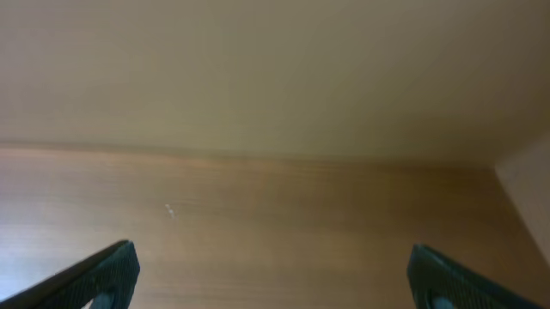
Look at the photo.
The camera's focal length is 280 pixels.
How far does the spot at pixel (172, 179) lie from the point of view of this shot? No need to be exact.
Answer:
0.45 metres
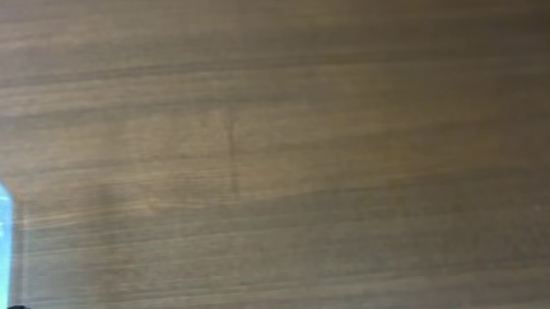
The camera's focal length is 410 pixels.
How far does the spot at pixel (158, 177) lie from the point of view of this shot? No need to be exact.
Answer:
0.35 metres
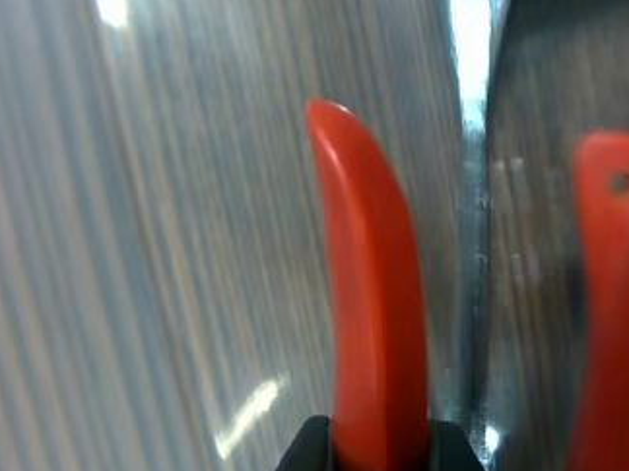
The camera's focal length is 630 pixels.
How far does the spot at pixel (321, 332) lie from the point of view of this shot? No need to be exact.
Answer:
0.12 metres
